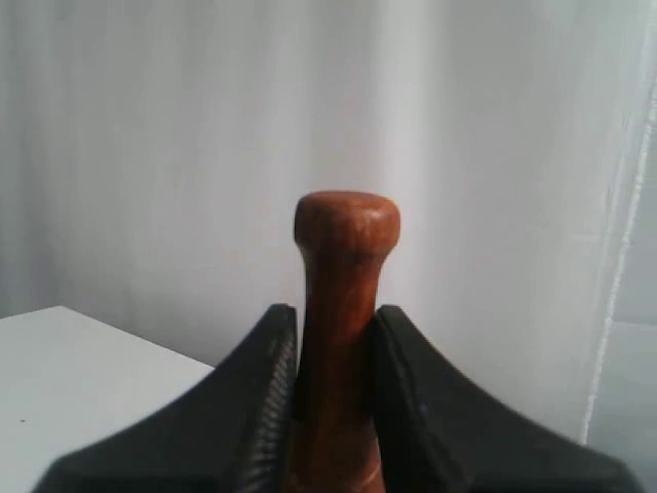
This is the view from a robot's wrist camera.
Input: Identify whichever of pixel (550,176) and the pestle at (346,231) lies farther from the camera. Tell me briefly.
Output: As for pixel (550,176) and the pestle at (346,231), the farther away is pixel (550,176).
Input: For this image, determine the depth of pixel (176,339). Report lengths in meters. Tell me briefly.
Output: Pixel (176,339) has a depth from the camera of 0.750 meters.
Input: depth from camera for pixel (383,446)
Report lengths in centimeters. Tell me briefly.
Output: The camera is separated from pixel (383,446) by 6.0 centimeters.
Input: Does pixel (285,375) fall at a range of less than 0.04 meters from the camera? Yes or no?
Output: No.
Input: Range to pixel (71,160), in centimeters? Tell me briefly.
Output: Pixel (71,160) is at a depth of 78.7 centimeters.
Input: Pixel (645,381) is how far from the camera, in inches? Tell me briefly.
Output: From the viewpoint of this photo, pixel (645,381) is 18.8 inches away.
